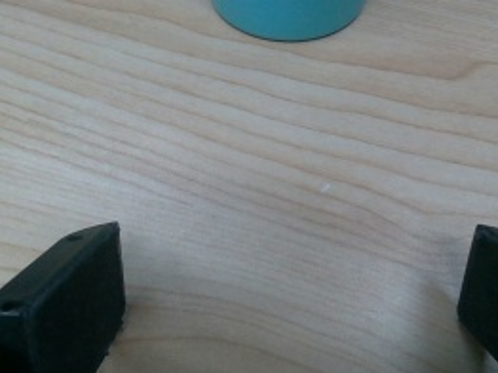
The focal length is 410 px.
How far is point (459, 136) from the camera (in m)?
0.123
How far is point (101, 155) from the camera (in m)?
0.121
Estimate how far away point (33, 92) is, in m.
0.134
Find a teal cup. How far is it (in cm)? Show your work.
Position in the image: (274, 19)
Endpoints: (225, 20), (352, 20)
Size in pixels = 352 - 225 = 127 px
Physical size ≈ 4.4 cm
Distance from the camera = focal length · physical size / size in pixels = 410 · 4.4 / 127 = 14.2 cm
